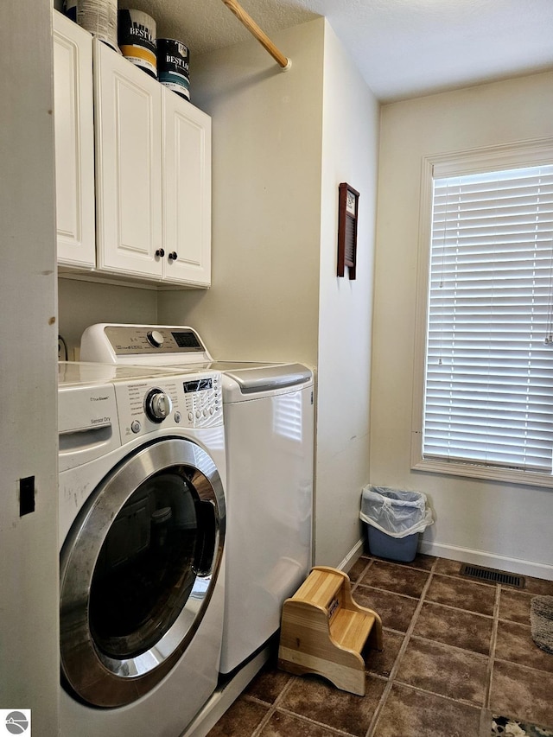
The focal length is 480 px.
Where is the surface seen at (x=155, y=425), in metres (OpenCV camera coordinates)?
(-0.30, 0.14, 1.18)

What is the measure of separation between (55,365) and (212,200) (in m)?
1.69

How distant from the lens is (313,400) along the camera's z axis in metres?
2.06

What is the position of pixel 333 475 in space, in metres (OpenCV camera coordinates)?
(0.27, 0.51, 2.30)

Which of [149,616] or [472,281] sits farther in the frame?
[472,281]

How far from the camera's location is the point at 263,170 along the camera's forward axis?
2.12 m

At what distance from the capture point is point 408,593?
91.0 inches

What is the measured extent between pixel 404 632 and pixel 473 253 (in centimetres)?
187

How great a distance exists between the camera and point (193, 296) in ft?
7.68

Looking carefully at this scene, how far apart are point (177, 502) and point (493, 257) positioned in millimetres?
2071

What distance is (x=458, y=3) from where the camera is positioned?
6.10 feet

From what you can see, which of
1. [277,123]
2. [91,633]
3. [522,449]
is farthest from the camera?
[522,449]

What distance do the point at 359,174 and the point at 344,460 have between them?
4.76 ft

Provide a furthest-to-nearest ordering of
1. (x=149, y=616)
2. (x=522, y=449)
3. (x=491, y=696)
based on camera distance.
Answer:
(x=522, y=449) → (x=491, y=696) → (x=149, y=616)

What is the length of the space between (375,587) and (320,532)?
460 mm

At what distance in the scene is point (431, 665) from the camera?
1805mm

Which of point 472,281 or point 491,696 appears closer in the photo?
point 491,696

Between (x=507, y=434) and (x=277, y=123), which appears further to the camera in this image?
(x=507, y=434)

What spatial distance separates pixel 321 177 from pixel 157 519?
1497 mm

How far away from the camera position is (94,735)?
41.9 inches

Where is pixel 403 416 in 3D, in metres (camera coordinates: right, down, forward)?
(0.73, 0.27, 2.76)

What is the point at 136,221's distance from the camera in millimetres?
1810

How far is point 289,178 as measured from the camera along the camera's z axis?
2.07m
